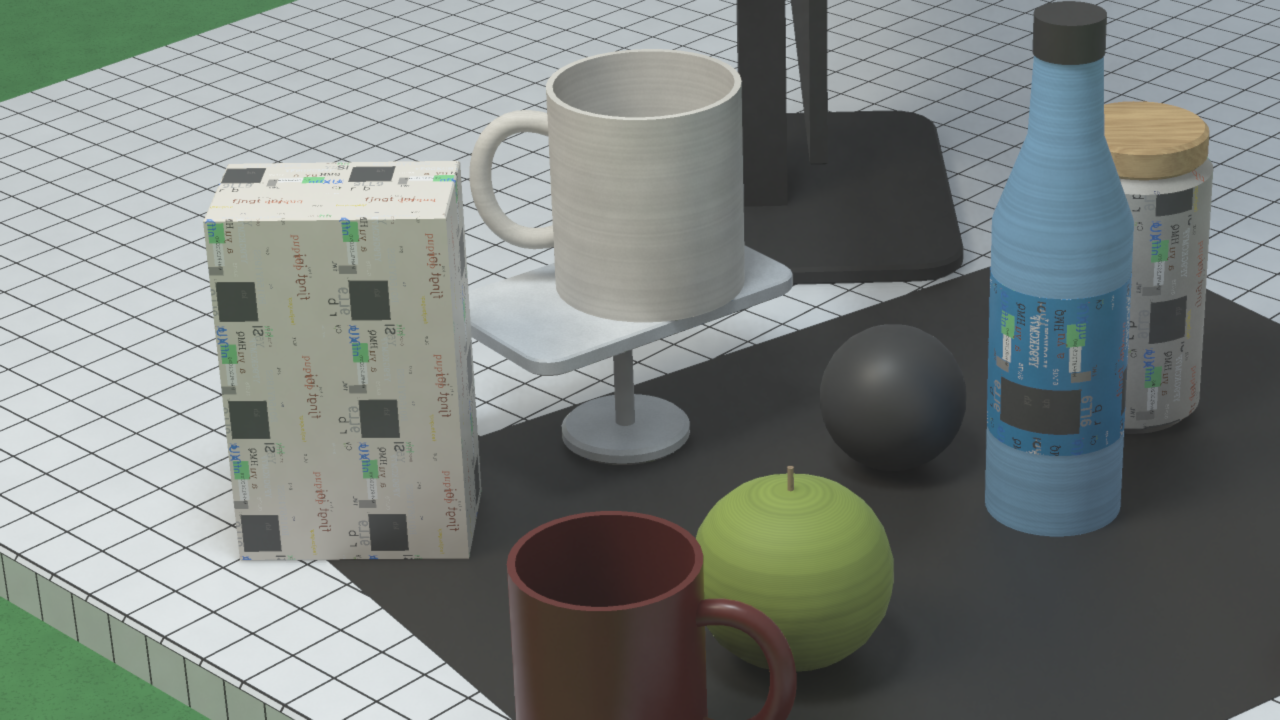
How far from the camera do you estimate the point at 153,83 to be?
1.801m

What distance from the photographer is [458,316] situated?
123.2 centimetres

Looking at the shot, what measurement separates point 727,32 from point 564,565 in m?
0.795

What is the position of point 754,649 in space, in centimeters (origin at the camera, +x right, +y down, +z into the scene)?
(4.5, 11.5, 114.7)

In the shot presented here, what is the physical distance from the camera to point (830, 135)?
1.663 meters

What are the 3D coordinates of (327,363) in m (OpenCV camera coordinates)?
(-0.132, 0.001, 1.223)

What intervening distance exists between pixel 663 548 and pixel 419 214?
0.187m

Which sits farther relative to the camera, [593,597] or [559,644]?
[593,597]

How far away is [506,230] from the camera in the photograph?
1316mm

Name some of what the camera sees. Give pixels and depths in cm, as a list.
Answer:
- monitor (864,181): 160.1 cm
- mug (634,183): 126.3 cm

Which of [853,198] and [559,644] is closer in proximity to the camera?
[559,644]

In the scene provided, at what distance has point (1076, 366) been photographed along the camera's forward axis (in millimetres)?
1228

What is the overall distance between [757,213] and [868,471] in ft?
0.915

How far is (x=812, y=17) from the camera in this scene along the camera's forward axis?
4.148 feet

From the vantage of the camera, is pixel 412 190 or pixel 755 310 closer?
pixel 412 190

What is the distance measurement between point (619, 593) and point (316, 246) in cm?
20.1

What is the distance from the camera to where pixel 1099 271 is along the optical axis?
121.1cm

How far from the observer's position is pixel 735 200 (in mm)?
1294
